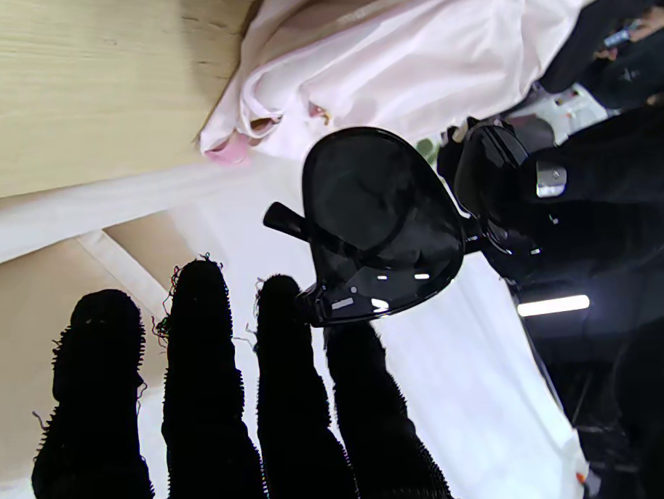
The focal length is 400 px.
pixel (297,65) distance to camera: 269 mm.
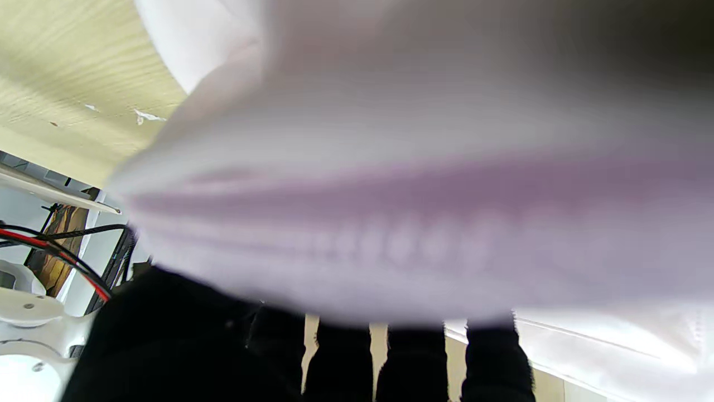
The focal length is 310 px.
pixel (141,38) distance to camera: 166 mm.
